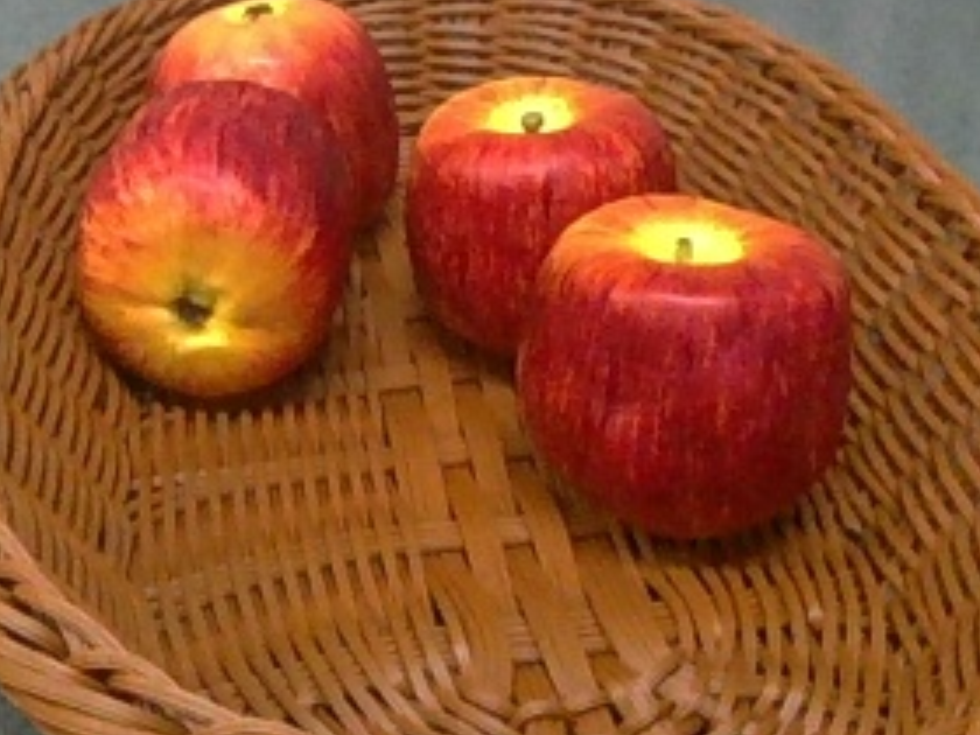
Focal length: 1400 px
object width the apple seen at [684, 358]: 2.6 inches
